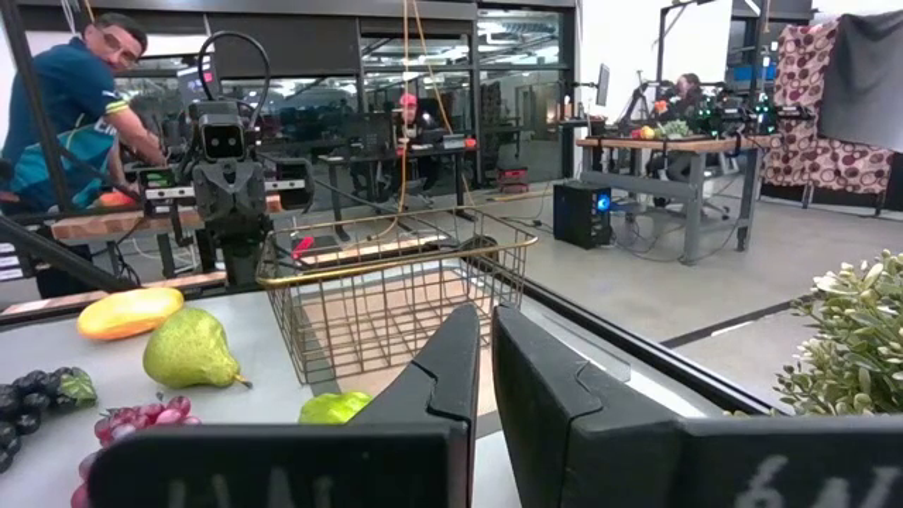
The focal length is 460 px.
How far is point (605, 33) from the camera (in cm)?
473.4
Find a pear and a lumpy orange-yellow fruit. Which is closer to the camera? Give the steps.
Pear: at (189, 359), depth ~ 44.8 cm
Lumpy orange-yellow fruit: at (130, 312), depth ~ 57.4 cm
Compare the depths: 44.8 < 57.4
Answer: pear
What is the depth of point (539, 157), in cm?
538.8
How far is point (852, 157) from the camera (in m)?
3.749
